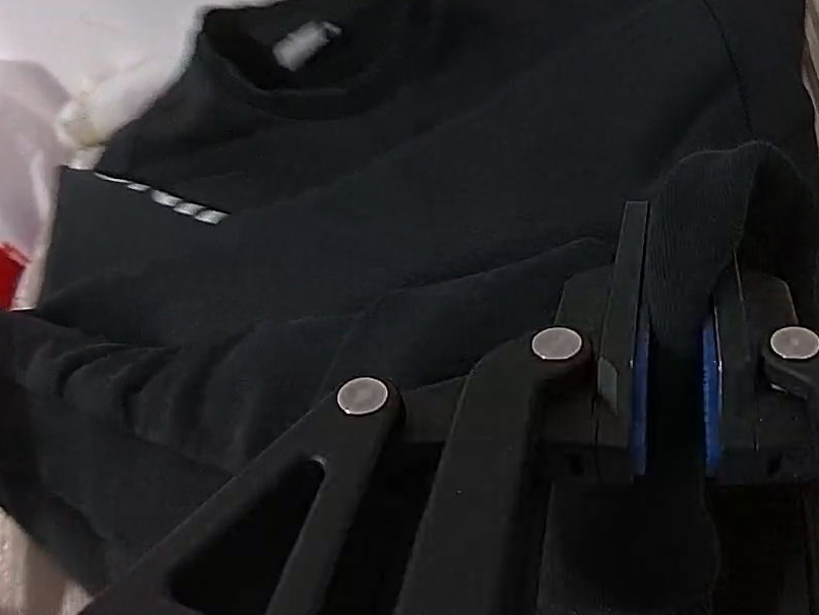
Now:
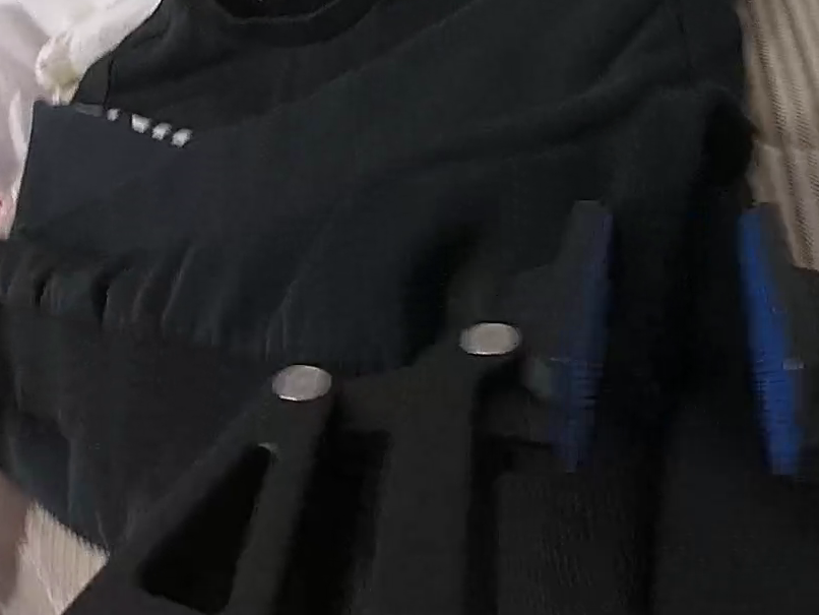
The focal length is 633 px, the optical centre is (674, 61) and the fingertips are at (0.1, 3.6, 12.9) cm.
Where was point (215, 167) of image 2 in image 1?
[249, 247]
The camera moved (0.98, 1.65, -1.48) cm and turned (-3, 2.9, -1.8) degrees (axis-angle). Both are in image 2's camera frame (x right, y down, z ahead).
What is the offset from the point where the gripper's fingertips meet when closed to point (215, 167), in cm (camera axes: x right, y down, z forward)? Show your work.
Match in image 1: (249, 247)
Lens distortion: too large to triangulate
Estimated depth ≈ 21.3 cm
Right of the camera ≈ -19.4 cm
Down from the camera ≈ 4.5 cm
Offset = (right, down, depth) − fingertips = (-19.4, 4.5, 21.3) − (0.1, 3.6, 12.9) = (-19.5, 0.9, 8.4) cm
Between the fingers? no
